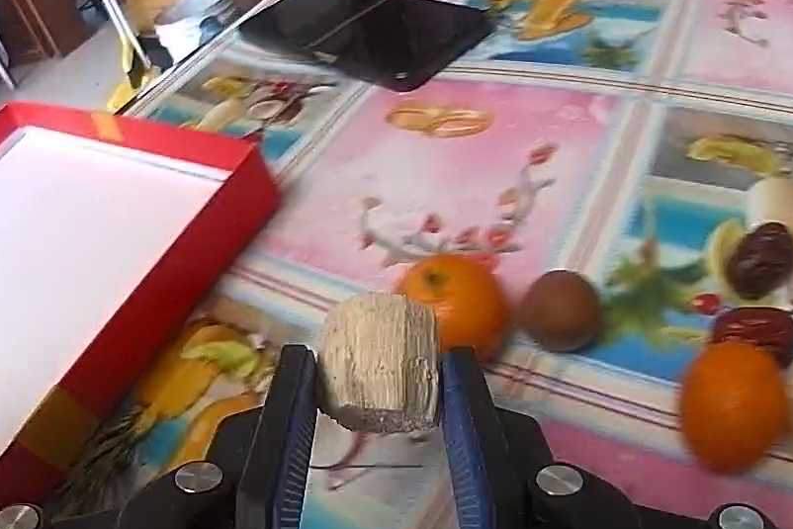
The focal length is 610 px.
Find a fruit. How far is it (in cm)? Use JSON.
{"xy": [560, 311], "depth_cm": 16.1}
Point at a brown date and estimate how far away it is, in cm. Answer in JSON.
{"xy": [768, 329], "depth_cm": 13.6}
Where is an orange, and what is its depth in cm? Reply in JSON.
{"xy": [730, 396], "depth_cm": 11.7}
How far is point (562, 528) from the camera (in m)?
0.070
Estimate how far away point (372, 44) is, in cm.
33.4
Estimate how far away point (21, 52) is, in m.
3.525
